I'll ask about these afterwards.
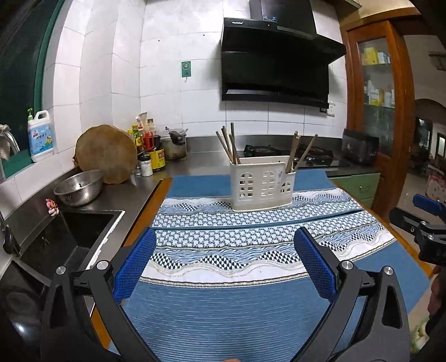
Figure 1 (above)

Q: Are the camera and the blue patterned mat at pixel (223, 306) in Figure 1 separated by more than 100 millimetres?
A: Yes.
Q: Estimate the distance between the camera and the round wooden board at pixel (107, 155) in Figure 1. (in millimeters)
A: 686
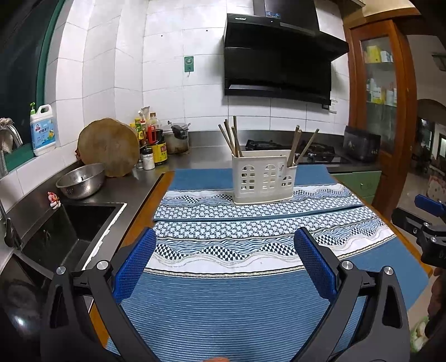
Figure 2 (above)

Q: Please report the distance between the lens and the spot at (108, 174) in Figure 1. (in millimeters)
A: 721
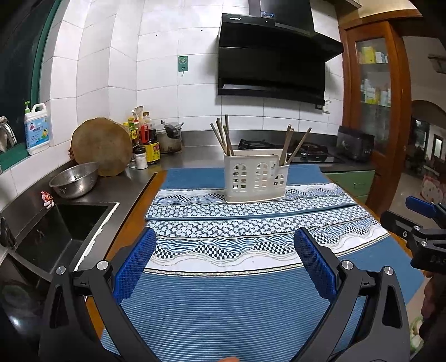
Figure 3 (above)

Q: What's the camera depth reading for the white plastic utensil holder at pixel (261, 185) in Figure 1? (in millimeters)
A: 468
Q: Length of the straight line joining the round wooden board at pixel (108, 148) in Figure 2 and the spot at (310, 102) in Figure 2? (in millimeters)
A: 1469
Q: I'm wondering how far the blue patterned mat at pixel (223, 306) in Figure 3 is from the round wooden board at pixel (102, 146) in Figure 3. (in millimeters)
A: 826
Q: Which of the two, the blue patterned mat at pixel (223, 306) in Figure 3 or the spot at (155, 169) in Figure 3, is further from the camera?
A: spot at (155, 169) in Figure 3
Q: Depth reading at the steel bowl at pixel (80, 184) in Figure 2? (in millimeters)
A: 515
